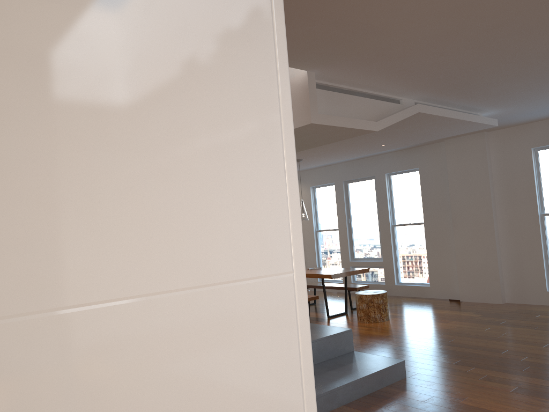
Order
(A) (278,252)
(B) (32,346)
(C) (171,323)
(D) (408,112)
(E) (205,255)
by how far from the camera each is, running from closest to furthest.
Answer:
(B) (32,346)
(C) (171,323)
(E) (205,255)
(A) (278,252)
(D) (408,112)

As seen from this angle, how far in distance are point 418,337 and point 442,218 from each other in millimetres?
3125

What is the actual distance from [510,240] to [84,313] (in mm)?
7790

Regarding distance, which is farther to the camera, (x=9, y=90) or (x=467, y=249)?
(x=467, y=249)

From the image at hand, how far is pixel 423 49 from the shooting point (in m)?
3.66

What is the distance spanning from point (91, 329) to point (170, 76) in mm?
392

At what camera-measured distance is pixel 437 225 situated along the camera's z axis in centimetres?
831

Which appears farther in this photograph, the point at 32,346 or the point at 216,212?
the point at 216,212

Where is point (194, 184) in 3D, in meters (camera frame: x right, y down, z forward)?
(-0.13, -0.03, 0.76)

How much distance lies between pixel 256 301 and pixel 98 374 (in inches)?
11.0

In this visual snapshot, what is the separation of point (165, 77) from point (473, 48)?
3.61 metres

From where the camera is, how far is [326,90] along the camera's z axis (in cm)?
427

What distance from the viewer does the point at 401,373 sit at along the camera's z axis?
13.9ft

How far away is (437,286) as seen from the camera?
8339mm

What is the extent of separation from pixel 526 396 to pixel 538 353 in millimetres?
1253

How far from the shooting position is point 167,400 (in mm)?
692

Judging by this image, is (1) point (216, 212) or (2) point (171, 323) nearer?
(2) point (171, 323)

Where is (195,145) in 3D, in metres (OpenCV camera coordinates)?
(-0.13, -0.10, 0.76)

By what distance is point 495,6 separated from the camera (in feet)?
9.83

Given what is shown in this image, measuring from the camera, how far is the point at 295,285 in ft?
2.87

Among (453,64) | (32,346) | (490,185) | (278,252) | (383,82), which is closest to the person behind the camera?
(32,346)

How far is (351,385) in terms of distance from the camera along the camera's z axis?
3815 millimetres

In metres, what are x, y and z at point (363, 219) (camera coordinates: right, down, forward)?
(1.80, 0.28, 9.67)
